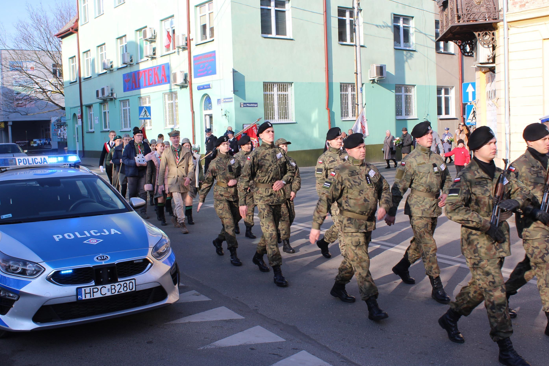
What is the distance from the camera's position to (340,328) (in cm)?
479

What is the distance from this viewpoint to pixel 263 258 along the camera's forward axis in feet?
25.2

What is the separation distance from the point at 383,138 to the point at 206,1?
1072cm

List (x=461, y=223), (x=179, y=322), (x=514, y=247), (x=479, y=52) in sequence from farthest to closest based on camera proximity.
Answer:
(x=479, y=52)
(x=514, y=247)
(x=179, y=322)
(x=461, y=223)

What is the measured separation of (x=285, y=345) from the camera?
4.39 meters

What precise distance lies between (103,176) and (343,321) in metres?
20.5

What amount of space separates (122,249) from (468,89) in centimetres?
1297

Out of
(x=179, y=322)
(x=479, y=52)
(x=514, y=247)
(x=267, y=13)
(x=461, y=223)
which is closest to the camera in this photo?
(x=461, y=223)

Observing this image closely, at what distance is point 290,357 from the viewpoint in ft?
13.6

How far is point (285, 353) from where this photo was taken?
422 cm

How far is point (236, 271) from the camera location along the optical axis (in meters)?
6.93

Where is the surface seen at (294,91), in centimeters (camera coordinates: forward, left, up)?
(2311, -87, 401)

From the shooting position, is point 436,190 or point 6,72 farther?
point 6,72

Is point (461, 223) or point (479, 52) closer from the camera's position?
point (461, 223)

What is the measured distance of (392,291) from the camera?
586 centimetres

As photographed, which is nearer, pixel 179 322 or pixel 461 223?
pixel 461 223

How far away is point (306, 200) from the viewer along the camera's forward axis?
13.7 metres

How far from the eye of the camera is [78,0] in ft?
116

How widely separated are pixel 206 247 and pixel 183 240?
764 mm

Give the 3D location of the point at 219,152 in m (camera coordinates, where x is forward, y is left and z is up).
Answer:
(8.12, 0.85, 0.47)

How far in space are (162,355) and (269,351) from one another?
853 mm

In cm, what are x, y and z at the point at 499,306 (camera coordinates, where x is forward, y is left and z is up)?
(397, -170, -93)

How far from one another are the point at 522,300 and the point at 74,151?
1514 inches
